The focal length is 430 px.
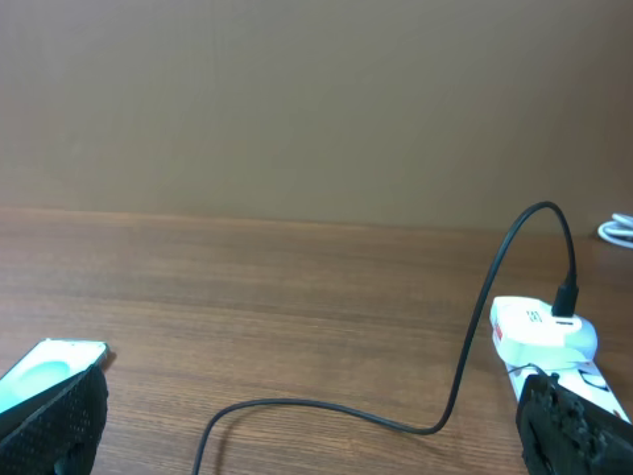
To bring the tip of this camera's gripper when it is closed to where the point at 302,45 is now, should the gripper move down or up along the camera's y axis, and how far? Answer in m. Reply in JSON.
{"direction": "up", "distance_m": 0.282}

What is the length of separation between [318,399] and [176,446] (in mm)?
109

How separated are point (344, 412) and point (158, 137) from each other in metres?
0.48

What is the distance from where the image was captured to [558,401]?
3.19 inches

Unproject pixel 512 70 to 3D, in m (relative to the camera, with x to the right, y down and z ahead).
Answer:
(0.245, -0.209, 0.534)

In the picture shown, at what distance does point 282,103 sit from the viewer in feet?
1.92

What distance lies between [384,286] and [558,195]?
12.02 inches

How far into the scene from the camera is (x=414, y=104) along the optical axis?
56.5 cm

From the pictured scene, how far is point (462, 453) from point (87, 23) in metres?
0.66

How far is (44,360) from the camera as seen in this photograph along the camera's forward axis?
0.36 meters

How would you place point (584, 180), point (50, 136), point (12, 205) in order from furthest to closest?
point (12, 205), point (50, 136), point (584, 180)

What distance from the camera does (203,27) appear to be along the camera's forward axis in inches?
21.74

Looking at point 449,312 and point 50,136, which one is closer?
point 449,312

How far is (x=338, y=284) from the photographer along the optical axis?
1.612ft

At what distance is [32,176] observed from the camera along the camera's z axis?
0.68 m

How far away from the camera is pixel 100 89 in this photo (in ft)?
1.98

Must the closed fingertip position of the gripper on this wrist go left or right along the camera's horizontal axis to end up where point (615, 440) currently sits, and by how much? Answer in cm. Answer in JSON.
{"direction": "right", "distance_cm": 4.7}

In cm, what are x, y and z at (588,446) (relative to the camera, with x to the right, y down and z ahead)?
(4.6, 3.5, 7.2)

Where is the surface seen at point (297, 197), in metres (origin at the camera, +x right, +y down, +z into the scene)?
(-0.029, -0.060, 0.642)

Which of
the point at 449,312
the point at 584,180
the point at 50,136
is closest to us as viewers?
the point at 449,312

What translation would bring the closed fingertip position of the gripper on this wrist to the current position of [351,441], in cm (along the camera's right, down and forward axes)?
(2.6, 11.0, 20.7)

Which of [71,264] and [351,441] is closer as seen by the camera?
[351,441]

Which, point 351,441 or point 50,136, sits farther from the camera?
point 50,136

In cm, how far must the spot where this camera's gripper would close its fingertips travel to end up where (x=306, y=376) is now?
27.7

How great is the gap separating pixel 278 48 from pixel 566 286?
435mm

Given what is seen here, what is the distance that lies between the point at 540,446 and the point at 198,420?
11.13 inches

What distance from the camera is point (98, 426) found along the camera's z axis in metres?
0.09
